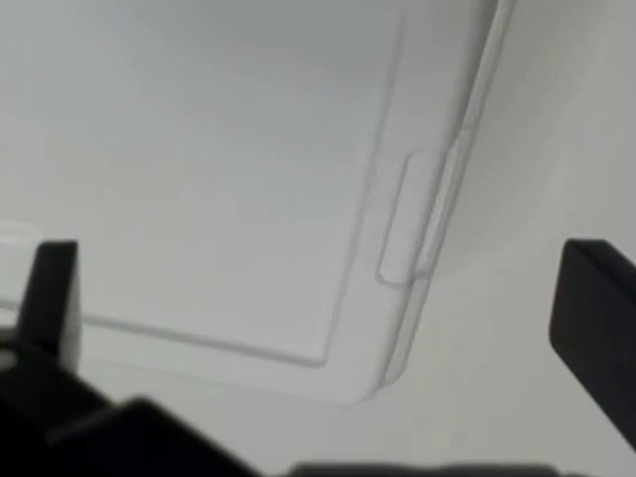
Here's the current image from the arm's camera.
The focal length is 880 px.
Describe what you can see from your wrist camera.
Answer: A pale, whitish plastic lid or box with rounded corners and a raised rim fills the upper left, resting on a plain light surface. A clip-like tab runs along its right edge. Dark gripper parts show at the left, right and bottom edges of the view.
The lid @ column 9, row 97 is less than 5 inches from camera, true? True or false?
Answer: False.
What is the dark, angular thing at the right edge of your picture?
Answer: Part of your gripper
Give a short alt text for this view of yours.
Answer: A robot gripper above the corner of a pale plastic lid on a plain light surface.
